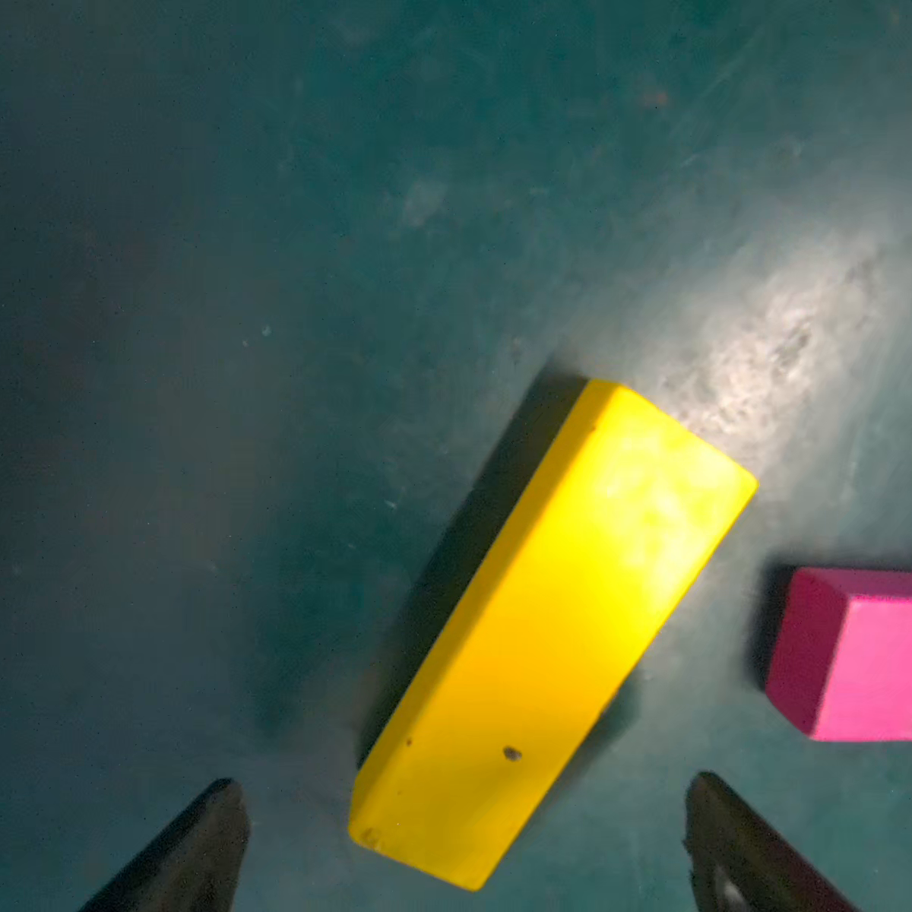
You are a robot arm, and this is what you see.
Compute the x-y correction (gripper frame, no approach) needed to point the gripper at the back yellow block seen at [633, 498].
right 2.5 cm, up 5.1 cm
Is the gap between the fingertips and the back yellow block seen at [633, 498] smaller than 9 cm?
yes
